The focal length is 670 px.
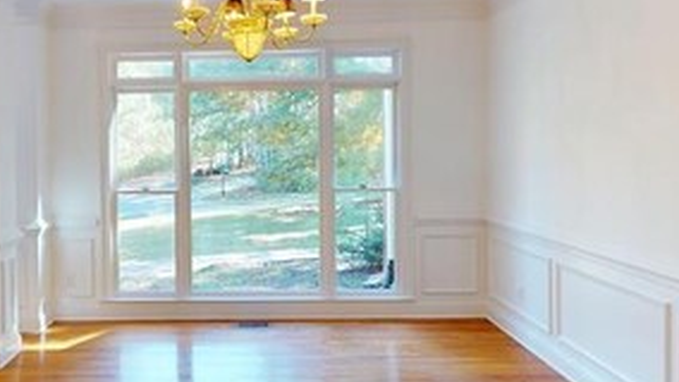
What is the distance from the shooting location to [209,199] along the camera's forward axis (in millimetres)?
5542

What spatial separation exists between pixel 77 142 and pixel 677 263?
416cm

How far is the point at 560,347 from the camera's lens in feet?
14.8

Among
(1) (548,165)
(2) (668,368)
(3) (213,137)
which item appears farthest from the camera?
(3) (213,137)

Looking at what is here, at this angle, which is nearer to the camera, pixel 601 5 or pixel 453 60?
pixel 601 5

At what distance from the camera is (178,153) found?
5425 mm

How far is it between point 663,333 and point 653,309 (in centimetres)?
12

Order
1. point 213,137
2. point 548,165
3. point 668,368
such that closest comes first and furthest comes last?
point 668,368 → point 548,165 → point 213,137

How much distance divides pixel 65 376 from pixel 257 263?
2.00 m

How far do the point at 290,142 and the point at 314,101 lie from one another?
1.28 feet

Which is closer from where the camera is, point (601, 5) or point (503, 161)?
point (601, 5)

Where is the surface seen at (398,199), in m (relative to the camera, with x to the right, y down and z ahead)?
(0.44, 0.06, 5.69)

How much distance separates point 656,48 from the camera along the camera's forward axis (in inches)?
133

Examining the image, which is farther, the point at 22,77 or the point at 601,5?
the point at 22,77

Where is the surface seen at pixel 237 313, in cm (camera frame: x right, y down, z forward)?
(-87, 101, 552)

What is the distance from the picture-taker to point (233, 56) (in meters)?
5.42

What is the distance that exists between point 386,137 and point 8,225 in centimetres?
307

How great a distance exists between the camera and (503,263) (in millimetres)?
5451

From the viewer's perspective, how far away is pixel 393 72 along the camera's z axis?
560 centimetres

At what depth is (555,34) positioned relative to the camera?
438 centimetres

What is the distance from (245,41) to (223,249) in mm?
2919

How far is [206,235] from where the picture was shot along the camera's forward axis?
18.3 feet

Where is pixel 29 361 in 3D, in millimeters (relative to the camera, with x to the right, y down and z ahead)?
(-2057, 1133, 4223)
